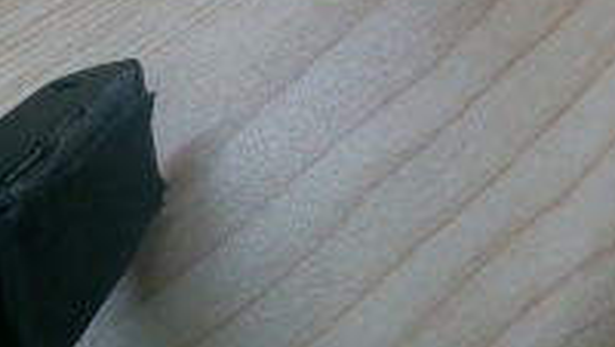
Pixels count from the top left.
Is it the case that the spot at pixel (527, 345) is closer to the camera than the spot at pixel (32, 320)? Write 1 for yes and 0 for no. Answer: 0
Is it the case that the spot at pixel (19, 179) is closer to the camera than the spot at pixel (450, 62)? Write 1 for yes and 0 for no. Answer: 1
Is it the case that the spot at pixel (78, 29) is closer to the camera than the spot at pixel (468, 284)? Write 1 for yes and 0 for no. Answer: 0
depth from camera for the spot at pixel (189, 69)
Answer in cm. Just the number. Answer: 10.9
How far is the spot at pixel (189, 69) away from the spot at pixel (19, 179) in cm? Just the number. Answer: 4.6
I want to know how far the spot at pixel (527, 345) is from the spot at pixel (450, 62). Answer in cm. Just the number. Answer: 4.4
